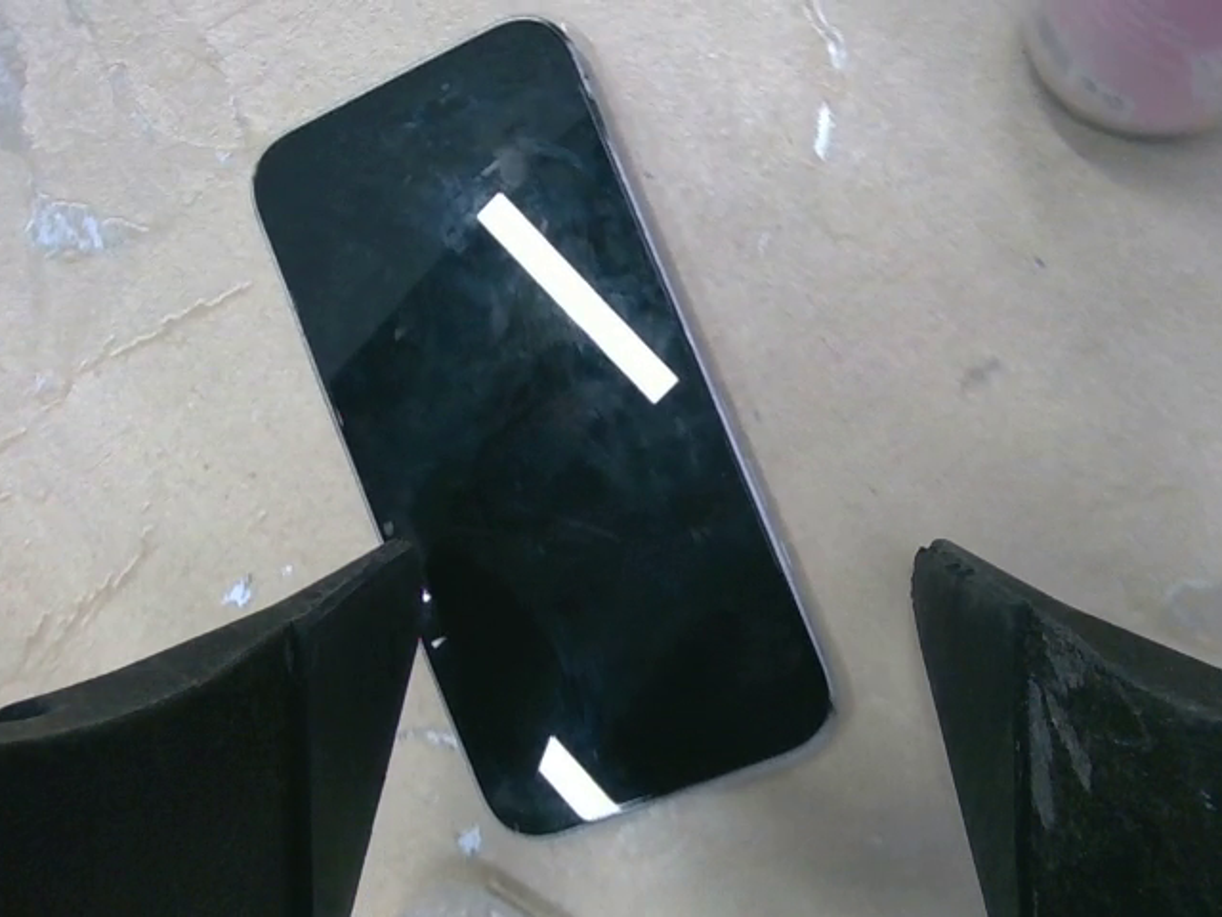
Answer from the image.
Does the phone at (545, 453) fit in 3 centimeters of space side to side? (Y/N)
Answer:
N.
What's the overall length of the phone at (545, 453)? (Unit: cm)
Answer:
14.5
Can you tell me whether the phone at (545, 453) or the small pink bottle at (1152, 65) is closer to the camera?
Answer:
small pink bottle
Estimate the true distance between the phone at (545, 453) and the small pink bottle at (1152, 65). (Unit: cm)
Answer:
11.6
